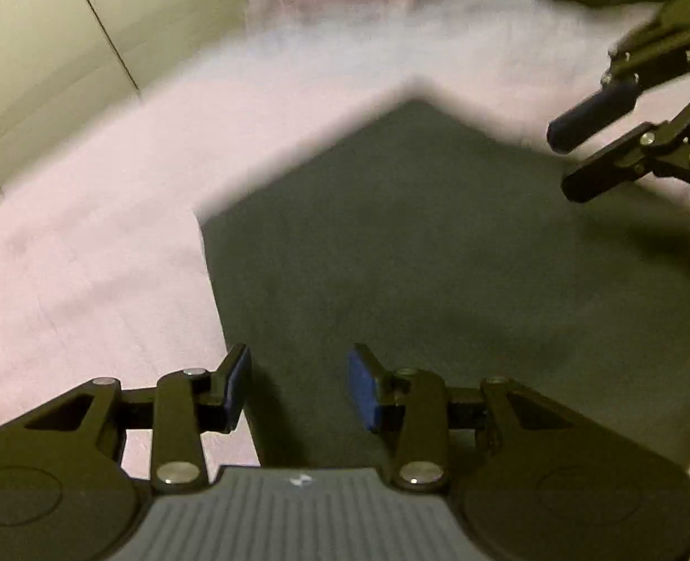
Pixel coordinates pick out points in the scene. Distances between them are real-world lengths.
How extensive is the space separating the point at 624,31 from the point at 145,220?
70.7 centimetres

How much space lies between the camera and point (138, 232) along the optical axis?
446 mm

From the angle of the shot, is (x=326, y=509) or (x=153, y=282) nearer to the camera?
(x=326, y=509)

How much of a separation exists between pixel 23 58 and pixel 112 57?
0.472m

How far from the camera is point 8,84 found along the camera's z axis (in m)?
1.254

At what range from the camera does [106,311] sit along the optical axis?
13.90 inches

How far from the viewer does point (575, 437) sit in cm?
6.8

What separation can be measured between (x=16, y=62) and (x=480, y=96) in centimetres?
200.1

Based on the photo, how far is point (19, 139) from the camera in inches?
54.85

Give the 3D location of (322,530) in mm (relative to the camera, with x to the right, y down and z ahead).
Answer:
(-2, 36, 52)

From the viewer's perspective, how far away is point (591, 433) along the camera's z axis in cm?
6.8

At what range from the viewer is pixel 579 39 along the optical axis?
42.6cm

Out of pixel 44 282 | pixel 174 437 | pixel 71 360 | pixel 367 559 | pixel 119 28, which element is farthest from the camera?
pixel 119 28

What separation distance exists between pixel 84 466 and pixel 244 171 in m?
0.452

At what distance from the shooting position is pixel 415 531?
0.051 metres

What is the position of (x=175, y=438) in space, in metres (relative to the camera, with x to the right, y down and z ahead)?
(-0.032, 0.031, 0.072)

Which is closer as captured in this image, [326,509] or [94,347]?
[326,509]

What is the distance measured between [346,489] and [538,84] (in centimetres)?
43.4

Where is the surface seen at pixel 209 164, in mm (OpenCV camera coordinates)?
(-182, -157, 522)

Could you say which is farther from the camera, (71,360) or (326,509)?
(71,360)

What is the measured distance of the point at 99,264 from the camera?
1.396 ft

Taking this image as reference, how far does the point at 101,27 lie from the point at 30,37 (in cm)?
37.4

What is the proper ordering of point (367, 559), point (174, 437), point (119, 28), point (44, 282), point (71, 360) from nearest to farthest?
point (367, 559) → point (174, 437) → point (71, 360) → point (44, 282) → point (119, 28)
